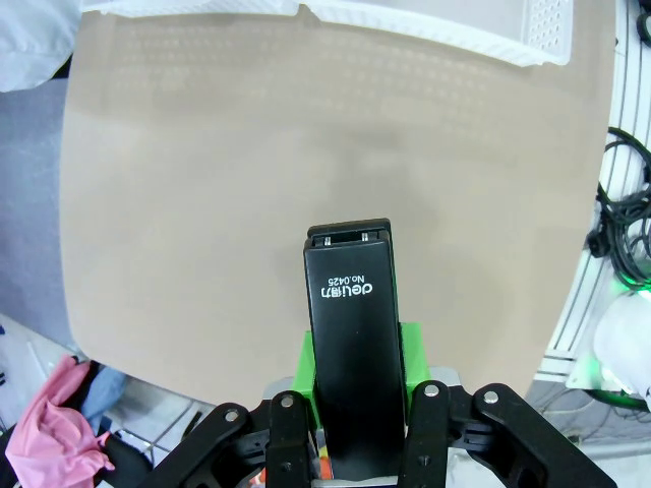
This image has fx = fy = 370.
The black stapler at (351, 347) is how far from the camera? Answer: 111 millimeters.
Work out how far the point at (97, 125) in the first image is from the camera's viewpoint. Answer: Maybe 342 millimeters.
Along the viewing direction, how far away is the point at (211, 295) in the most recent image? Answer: Depth: 378 millimeters.
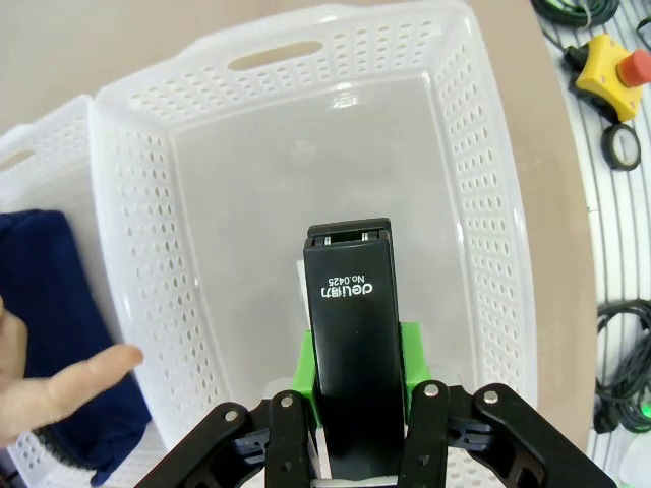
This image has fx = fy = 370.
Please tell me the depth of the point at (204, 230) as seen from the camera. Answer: Looks like 246 millimeters.
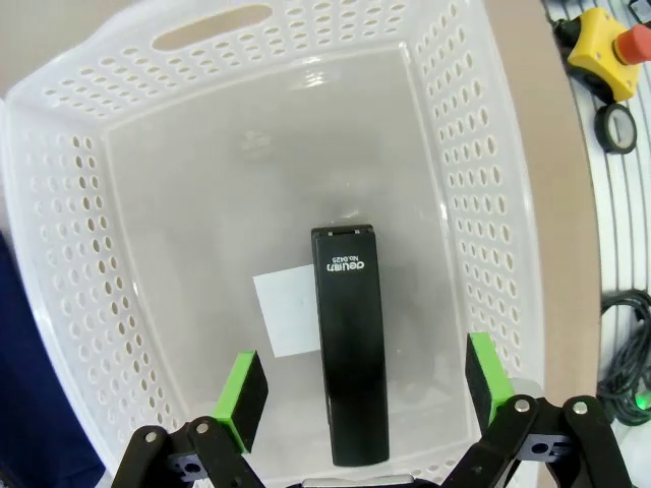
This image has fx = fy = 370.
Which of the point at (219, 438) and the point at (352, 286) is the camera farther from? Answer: The point at (352, 286), I'd say.
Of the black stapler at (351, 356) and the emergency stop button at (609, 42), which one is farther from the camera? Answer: The emergency stop button sits farther back.
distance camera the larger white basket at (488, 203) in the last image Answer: It's roughly 150 millimeters from the lens.
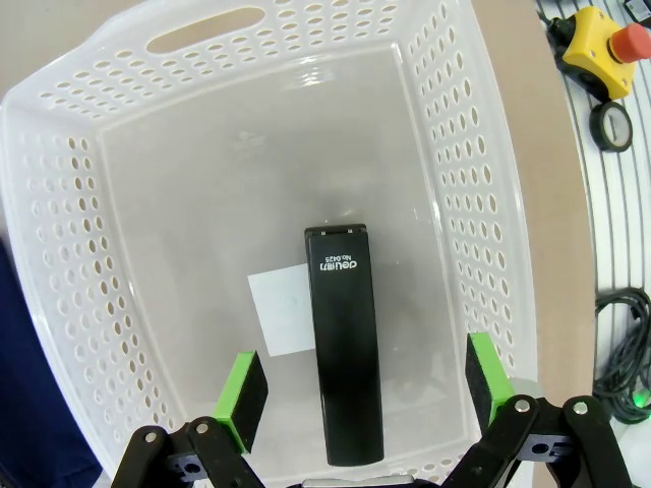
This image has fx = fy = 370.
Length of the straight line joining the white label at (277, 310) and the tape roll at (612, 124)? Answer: approx 391 millimeters
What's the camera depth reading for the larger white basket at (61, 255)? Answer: About 151 millimeters.
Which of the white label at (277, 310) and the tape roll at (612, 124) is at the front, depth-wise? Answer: I'd say the white label.
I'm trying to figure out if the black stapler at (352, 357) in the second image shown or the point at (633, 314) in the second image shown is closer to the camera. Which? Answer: The black stapler at (352, 357) in the second image shown is in front.
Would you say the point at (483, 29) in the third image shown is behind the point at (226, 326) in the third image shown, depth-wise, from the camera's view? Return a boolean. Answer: False
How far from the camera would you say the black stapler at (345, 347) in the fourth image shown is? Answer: It's about 161 millimeters away.
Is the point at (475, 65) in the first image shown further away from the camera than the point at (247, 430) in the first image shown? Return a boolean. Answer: True
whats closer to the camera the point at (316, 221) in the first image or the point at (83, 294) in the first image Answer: The point at (316, 221) in the first image.
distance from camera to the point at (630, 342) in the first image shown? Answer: It's about 393 millimeters away.
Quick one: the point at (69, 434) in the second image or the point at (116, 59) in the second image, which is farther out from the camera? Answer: The point at (116, 59) in the second image is farther.
